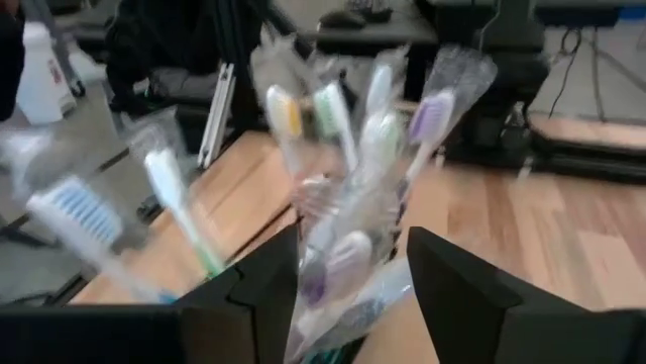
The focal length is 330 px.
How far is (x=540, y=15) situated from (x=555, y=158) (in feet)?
1.614

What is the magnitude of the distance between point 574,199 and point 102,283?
1.719ft

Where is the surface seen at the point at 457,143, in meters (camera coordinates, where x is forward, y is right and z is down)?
(0.453, 0.186, -0.055)

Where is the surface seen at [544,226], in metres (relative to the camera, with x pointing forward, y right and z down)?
(0.356, 0.242, 0.049)

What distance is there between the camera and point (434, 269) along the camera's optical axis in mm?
85

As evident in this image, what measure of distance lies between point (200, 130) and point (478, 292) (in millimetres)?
567

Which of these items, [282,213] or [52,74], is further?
[52,74]

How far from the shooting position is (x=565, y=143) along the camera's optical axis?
47.2 centimetres

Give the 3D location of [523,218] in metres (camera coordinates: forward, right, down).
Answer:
(0.367, 0.226, 0.041)

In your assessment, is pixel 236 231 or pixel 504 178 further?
pixel 504 178

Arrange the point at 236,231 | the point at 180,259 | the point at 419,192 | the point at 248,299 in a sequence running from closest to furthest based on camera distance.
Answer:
the point at 248,299
the point at 180,259
the point at 236,231
the point at 419,192

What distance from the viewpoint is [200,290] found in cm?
6.4

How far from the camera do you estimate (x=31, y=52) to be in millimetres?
2233

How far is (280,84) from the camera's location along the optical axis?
7.08 inches

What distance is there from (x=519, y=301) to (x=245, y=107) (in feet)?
1.658

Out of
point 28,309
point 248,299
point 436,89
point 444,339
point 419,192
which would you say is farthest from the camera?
point 419,192

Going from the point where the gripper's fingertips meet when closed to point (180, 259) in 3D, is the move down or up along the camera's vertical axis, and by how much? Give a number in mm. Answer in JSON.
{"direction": "down", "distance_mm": 58}

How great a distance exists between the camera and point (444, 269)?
79 mm

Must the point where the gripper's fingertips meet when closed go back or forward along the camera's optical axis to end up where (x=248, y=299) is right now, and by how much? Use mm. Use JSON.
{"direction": "back", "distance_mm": 49}

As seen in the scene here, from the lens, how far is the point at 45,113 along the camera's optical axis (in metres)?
2.431

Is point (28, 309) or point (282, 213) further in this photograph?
point (282, 213)

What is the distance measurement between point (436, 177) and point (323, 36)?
52.7 centimetres

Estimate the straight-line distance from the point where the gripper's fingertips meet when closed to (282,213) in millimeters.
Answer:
277

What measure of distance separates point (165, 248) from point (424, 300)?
0.316 meters

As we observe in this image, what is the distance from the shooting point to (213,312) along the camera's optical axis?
4.4cm

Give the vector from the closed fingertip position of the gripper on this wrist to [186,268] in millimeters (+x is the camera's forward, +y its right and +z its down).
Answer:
(209, -144, 65)

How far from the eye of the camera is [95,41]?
1.694 ft
